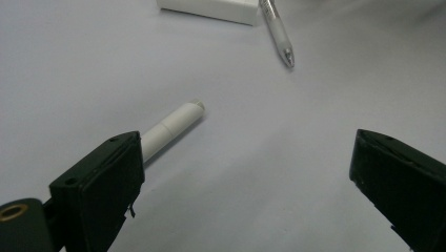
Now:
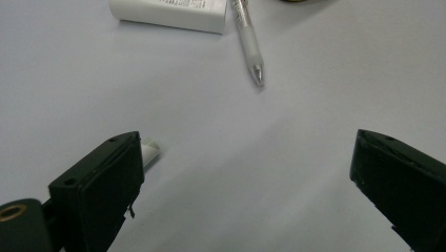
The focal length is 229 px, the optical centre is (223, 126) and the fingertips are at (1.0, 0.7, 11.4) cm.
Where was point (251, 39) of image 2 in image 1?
[279, 27]
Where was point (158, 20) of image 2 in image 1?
[196, 9]
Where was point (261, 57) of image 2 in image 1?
[290, 43]
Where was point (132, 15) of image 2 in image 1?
[173, 3]
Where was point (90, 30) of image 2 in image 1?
[134, 16]
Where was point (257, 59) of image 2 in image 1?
[286, 44]
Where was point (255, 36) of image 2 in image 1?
[282, 25]
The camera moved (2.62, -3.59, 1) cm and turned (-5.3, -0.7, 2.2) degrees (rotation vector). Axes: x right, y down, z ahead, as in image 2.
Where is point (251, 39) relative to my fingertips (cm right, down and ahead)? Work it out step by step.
In image 1: (279, 27)
Lens distortion: small
With the camera's turn undone = (279, 27) rotated by (5.3, 0.7, -2.2) degrees = (280, -2)
Disparity in y = -2 - 39 = -41 px
Pixels from centre = -2 - 126 = -128 px
Depth = (focal length * move down - pixels from centre * move ahead) / disparity = (229 * (-3.59) - (-128) * 1) / (-41) = (-822.11 - (-128)) / (-41) = -694.11 / (-41) = 16.9 cm
Right of the camera = (x - centre x) * depth / focal length = (251 - 223) * 16.9 / 229 = 2.1 cm
Down from the camera = (y - centre y) * depth / focal length = (39 - 126) * 16.9 / 229 = -6.4 cm
From the fingertips = (right, down, depth) - fingertips = (2.1, -6.4, 16.9) - (1.0, 0.7, 11.4) = (1.1, -7.1, 5.5) cm
Between the fingers? no
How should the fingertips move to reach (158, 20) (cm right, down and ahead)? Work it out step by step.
In image 1: (196, 9)
Lens distortion: small
With the camera's turn undone = (196, 9) rotated by (5.3, 0.7, -2.2) degrees = (192, -18)
Disparity in y = -18 - 20 = -38 px
Pixels from centre = -18 - 126 = -144 px
Depth = (focal length * move down - pixels from centre * move ahead) / disparity = (229 * (-3.59) - (-144) * 1) / (-38) = (-822.11 - (-144)) / (-38) = -678.11 / (-38) = 17.8 cm
Right of the camera = (x - centre x) * depth / focal length = (158 - 223) * 17.8 / 229 = -5.1 cm
Down from the camera = (y - centre y) * depth / focal length = (20 - 126) * 17.8 / 229 = -8.2 cm
From the fingertips = (right, down, depth) - fingertips = (-5.1, -8.2, 17.8) - (1.0, 0.7, 11.4) = (-6.1, -8.9, 6.4) cm
Between the fingers? no
